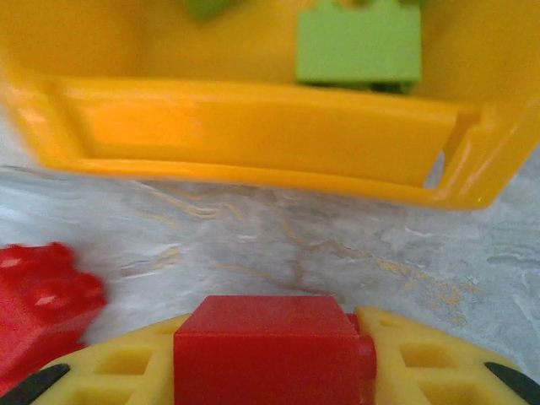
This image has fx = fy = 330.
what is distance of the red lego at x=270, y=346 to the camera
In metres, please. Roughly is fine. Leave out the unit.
0.07
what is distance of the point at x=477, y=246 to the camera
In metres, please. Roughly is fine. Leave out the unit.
0.11
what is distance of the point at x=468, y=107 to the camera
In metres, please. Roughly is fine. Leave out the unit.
0.07
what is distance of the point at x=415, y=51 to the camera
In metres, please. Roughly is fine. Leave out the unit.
0.08
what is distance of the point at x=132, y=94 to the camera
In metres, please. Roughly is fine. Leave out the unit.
0.07
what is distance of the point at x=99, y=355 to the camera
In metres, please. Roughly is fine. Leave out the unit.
0.07
